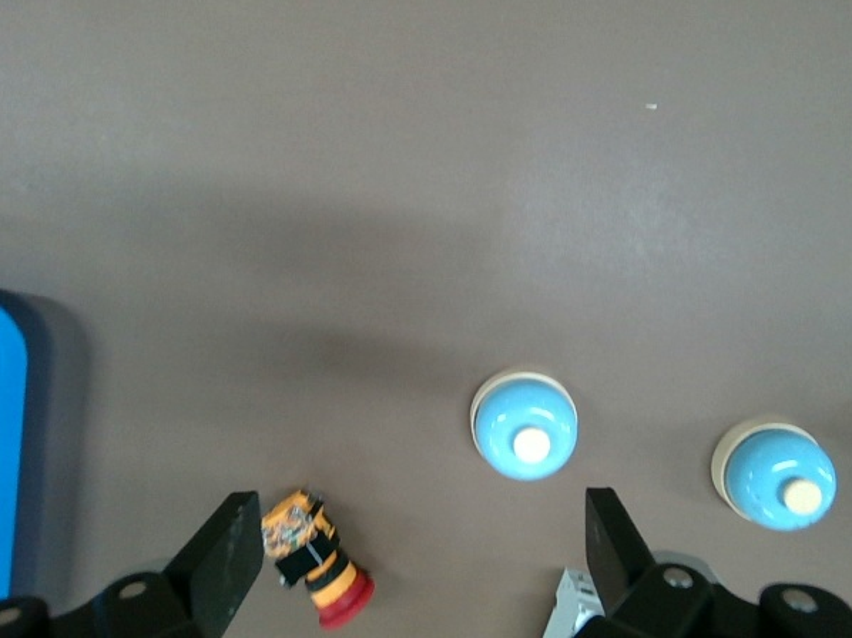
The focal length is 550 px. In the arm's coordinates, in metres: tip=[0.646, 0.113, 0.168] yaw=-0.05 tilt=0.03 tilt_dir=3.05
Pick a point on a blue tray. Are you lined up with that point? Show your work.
Blue tray: pixel (14, 359)
Going straight down, the gripper lands at: (445, 364)
Offset right in the image ≈ -0.238 m
Offset up in the image ≈ 0.013 m
Image right, in the arm's axes = (cos(yaw), sin(yaw)) = (cos(-0.05), sin(-0.05)) = (0.999, -0.050)
Image up, in the arm's axes = (-sin(yaw), cos(yaw)) = (0.050, 0.999)
Move = offset right · image right + offset up · image up = -0.238 · (0.999, -0.050) + 0.013 · (0.050, 0.999) = (-0.237, 0.025) m
Goal = tip + move = (0.646, 0.113) + (-0.237, 0.025) = (0.409, 0.138) m
Distance to move = √((-0.237)² + 0.025²) = 0.238 m
Lined up (within 0.02 m)? 0.238 ≥ 0.02, so no
